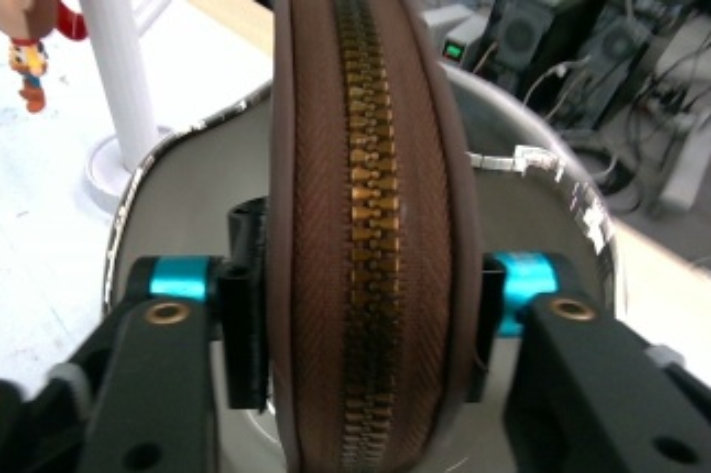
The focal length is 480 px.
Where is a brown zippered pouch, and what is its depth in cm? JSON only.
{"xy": [370, 240], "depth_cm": 7.1}
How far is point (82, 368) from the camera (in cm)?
7.3
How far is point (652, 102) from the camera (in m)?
1.507
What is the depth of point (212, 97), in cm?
31.3
